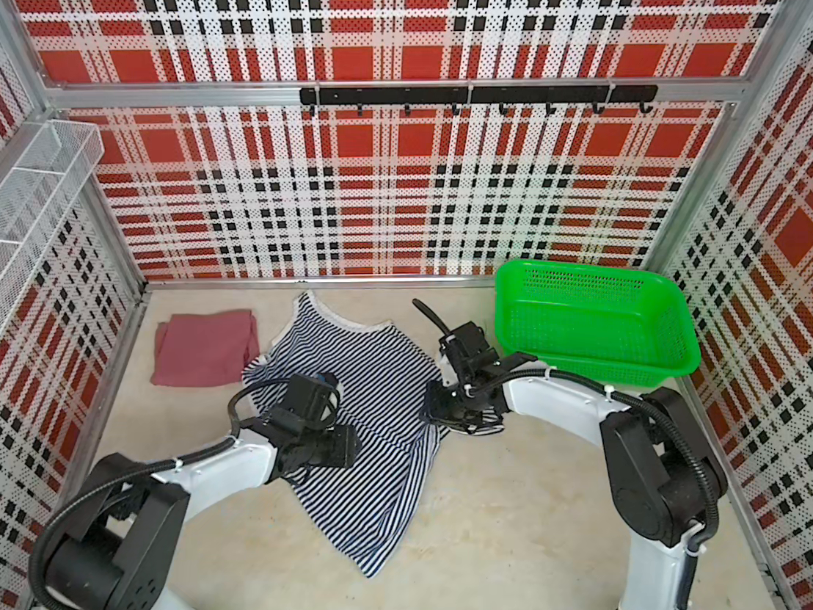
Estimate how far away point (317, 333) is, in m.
1.136
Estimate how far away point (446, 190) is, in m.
1.114
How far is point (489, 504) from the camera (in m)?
0.905
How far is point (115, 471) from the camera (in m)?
0.482
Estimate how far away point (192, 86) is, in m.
0.920
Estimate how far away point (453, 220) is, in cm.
117.8
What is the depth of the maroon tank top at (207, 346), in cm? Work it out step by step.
Opposite edges: (155, 346), (259, 346)
True size ≈ 21.1 cm
Size in the image = 259 - 155 = 104 px
Focal length ≈ 540 px
Distance = focal length · true size / size in the image = 540 · 21.1 / 104 = 109.6 cm
